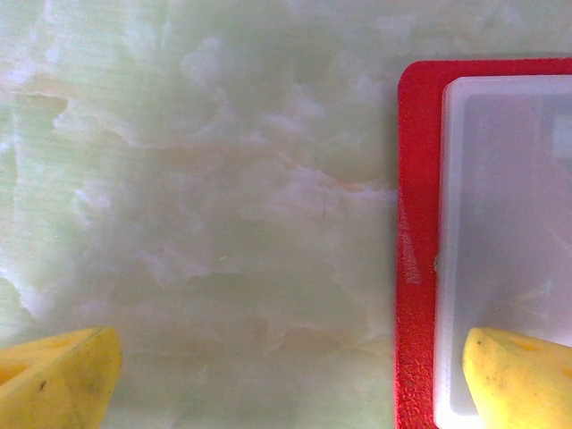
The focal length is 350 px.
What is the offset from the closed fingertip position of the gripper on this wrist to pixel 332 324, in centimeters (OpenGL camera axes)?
(1.2, -0.2, -0.5)

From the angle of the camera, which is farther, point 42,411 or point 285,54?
point 285,54

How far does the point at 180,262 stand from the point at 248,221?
0.91 inches

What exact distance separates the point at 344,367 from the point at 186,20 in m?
0.11

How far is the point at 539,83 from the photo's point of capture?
0.310 feet

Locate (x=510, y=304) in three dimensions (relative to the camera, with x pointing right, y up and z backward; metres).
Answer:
(0.062, -0.025, -0.095)

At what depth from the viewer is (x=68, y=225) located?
102 millimetres

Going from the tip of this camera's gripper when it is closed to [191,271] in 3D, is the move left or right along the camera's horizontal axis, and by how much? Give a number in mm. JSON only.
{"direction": "left", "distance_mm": 28}

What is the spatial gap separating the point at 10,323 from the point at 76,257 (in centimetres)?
2.8

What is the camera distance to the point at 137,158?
0.331 ft

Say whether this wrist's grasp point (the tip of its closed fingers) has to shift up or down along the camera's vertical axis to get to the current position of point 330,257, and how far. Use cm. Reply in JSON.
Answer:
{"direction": "up", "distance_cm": 1.7}

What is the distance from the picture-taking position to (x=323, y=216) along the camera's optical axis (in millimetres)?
100

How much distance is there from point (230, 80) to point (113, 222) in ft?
0.17

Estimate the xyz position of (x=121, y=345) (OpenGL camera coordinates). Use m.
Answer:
(-0.048, -0.038, -0.102)

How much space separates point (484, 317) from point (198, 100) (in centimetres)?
10.1

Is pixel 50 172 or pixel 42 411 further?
pixel 50 172

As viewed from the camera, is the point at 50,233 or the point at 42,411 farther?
the point at 50,233

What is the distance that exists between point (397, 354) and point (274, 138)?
0.233 feet

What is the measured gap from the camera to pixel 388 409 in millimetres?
101

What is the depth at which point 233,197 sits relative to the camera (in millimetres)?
101

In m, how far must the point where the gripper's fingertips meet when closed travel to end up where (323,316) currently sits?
0.01

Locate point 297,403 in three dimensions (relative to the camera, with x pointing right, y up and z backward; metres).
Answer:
(0.003, -0.055, -0.101)

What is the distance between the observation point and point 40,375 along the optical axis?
0.215ft

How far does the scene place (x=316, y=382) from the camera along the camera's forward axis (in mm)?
101

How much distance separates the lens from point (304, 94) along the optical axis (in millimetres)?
100
